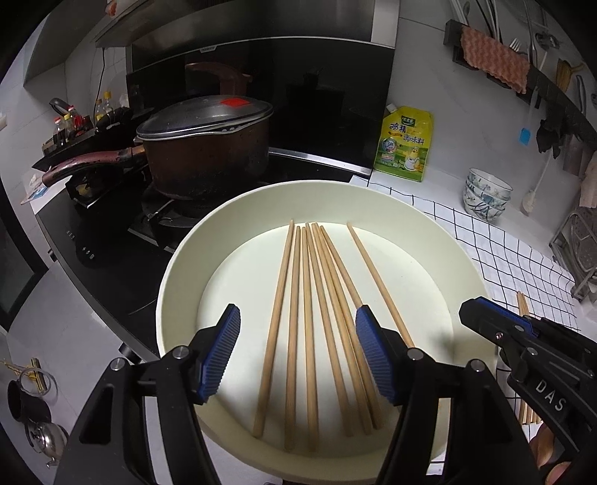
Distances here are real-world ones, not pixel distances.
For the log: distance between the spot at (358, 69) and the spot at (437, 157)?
28.4 cm.
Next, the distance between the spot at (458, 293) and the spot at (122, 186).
66.1 cm.
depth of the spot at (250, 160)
26.6 cm.
